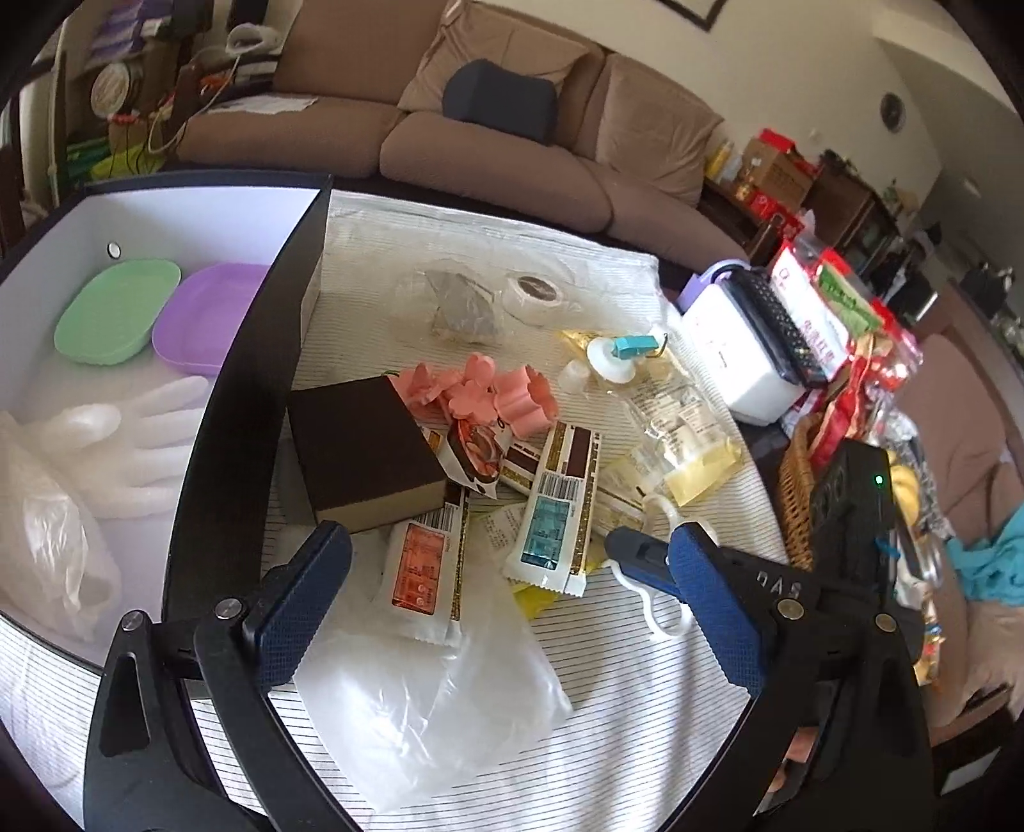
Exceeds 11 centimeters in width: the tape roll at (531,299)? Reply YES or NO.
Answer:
NO
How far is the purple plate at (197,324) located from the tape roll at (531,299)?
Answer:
Just about 30.9 centimeters.
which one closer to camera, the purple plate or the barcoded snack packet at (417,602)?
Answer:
It's the barcoded snack packet.
